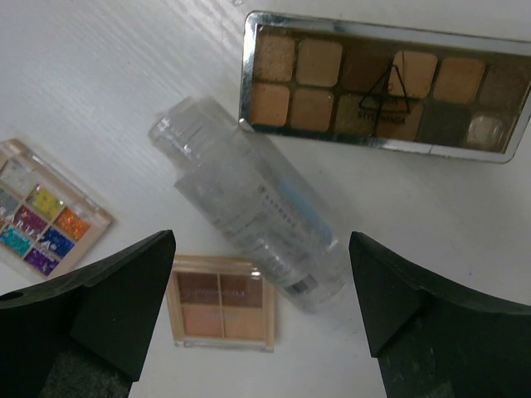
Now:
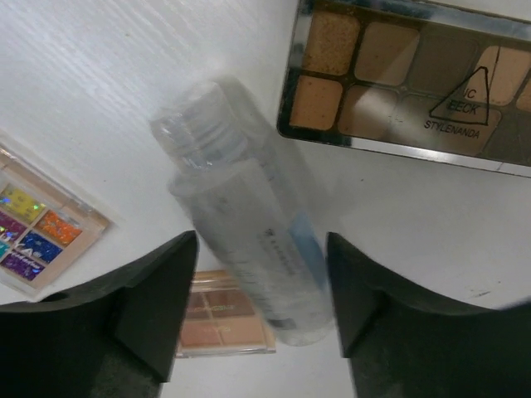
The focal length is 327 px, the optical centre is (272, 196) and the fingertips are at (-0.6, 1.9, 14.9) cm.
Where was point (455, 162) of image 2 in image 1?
[392, 146]
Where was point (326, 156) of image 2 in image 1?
[287, 148]
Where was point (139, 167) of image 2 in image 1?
[138, 167]
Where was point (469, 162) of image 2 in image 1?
[403, 147]
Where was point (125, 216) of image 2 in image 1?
[126, 212]
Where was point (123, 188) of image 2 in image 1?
[124, 186]
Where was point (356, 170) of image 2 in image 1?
[313, 160]
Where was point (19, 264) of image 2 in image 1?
[39, 260]
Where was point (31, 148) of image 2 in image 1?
[56, 156]
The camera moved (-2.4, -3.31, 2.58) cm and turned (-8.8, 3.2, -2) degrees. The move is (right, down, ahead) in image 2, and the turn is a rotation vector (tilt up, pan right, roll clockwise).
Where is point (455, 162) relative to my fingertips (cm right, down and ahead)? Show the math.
In image 1: (392, 146)
Lens distortion: small
Corrected for the turn = (392, 146) rotated by (8.8, -3.2, 2) degrees = (378, 98)
Disparity in x = 378 − 455 = -77 px
Pixels from centre = 378 − 272 = 106 px
Depth = (focal length × move right − pixels from centre × move ahead) / disparity = (327 × (-2.4) − 106 × 2.58) / (-77) = (-784.8 − 273.48) / (-77) = -1058.28 / (-77) = 13.7 cm
Right of the camera = (x − centre x) × depth / focal length = (455 − 272) × 13.7 / 327 = 7.7 cm
Down from the camera = (y − centre y) × depth / focal length = (162 − 196) × 13.7 / 327 = -1.4 cm
Offset = (right, down, depth) − fingertips = (7.7, -1.4, 13.7) − (-0.6, 1.9, 14.9) = (8.3, -3.3, -1.2) cm
Is that point where the fingertips would close? no
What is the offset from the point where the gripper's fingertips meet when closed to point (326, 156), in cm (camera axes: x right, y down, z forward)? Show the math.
In image 1: (287, 148)
Lens distortion: small
Corrected for the turn = (287, 148) rotated by (8.8, -3.2, 2) degrees = (272, 95)
Disparity in y = 95 − 156 = -61 px
Pixels from centre = 95 − 196 = -101 px
Depth = (focal length × move down − pixels from centre × move ahead) / disparity = (327 × (-3.31) − (-101) × 2.58) / (-61) = (-1082.37 − (-260.58)) / (-61) = -821.79 / (-61) = 13.5 cm
Right of the camera = (x − centre x) × depth / focal length = (326 − 272) × 13.5 / 327 = 2.2 cm
Down from the camera = (y − centre y) × depth / focal length = (156 − 196) × 13.5 / 327 = -1.7 cm
Offset = (right, down, depth) − fingertips = (2.2, -1.7, 13.5) − (-0.6, 1.9, 14.9) = (2.8, -3.6, -1.4) cm
Is that point where the fingertips would close? no
